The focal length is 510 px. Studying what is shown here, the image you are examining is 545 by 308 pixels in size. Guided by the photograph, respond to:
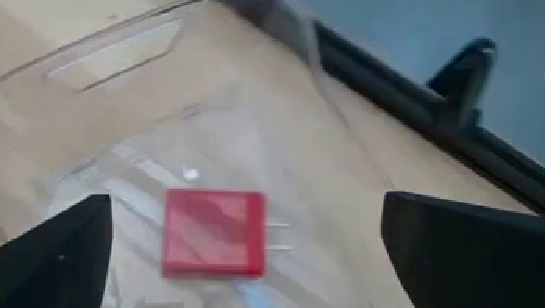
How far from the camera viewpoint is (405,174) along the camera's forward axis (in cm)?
34.7

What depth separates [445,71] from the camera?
0.361m

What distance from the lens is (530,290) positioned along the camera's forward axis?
0.235 feet

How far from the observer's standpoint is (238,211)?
28.4 centimetres

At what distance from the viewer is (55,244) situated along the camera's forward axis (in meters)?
0.076

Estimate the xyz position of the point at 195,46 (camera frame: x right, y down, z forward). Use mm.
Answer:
(-53, -75, 345)

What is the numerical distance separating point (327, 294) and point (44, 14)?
0.259 meters

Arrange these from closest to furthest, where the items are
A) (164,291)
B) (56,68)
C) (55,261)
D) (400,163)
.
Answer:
(55,261), (164,291), (56,68), (400,163)

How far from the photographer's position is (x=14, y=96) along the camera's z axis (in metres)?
0.305

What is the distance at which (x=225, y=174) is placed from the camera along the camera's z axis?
1.051 feet

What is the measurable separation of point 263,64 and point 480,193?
16.6 centimetres

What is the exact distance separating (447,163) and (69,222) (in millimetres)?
309

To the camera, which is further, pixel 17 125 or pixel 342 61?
pixel 342 61

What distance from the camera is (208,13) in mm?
355

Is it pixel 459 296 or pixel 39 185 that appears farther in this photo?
pixel 39 185

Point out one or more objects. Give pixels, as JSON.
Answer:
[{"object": "clear plastic container", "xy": [178, 57]}]

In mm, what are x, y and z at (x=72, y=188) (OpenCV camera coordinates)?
(-121, 21, 296)

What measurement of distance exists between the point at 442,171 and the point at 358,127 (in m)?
0.062
